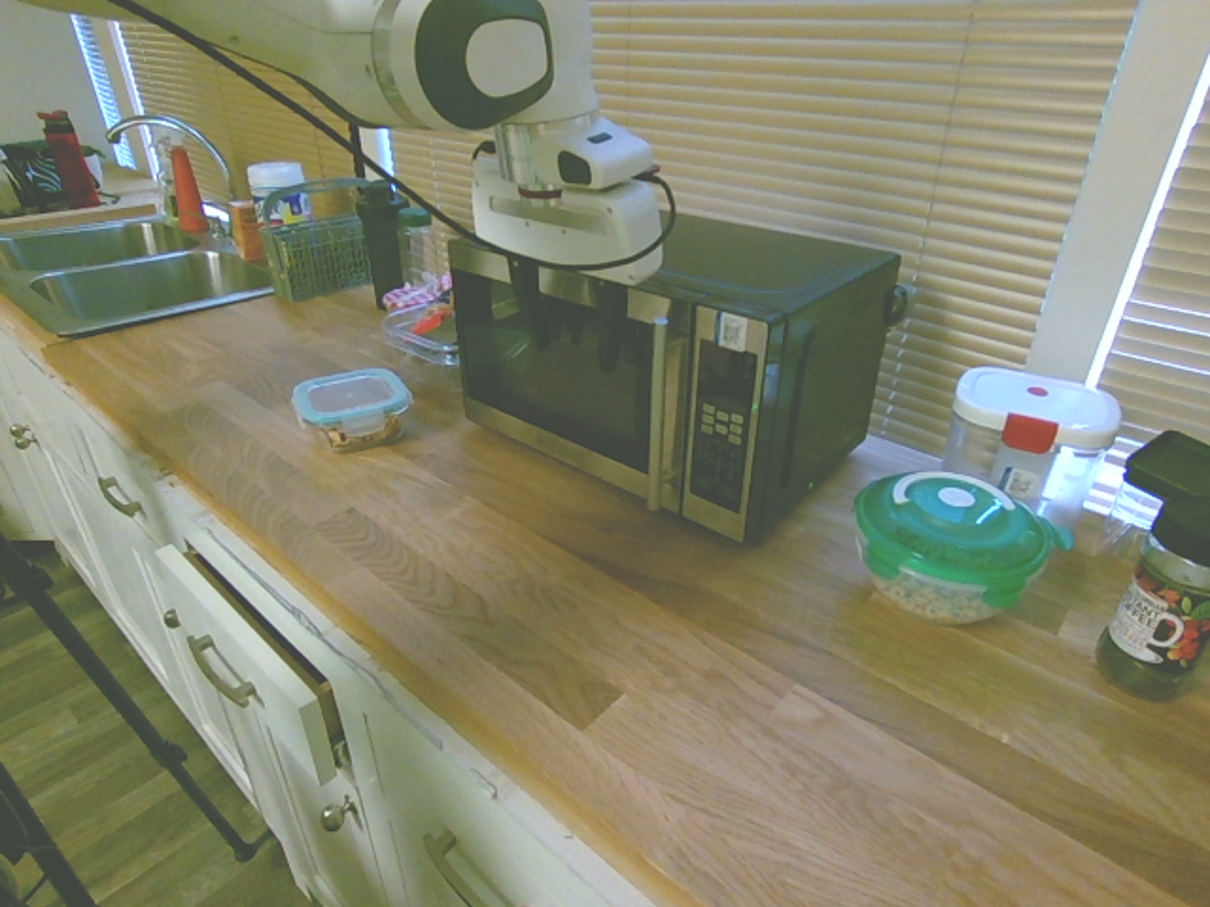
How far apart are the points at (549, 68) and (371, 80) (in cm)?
12.0
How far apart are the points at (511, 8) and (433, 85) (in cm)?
7.0
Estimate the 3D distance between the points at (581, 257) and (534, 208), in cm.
6.2
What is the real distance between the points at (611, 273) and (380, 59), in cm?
22.2
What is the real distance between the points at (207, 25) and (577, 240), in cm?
28.4
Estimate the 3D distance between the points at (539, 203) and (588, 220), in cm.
5.6
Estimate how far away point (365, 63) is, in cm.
49.0
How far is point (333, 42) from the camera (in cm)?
50.5
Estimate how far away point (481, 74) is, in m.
0.472
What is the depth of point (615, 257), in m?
0.589
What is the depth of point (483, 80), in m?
0.474
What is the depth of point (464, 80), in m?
0.467
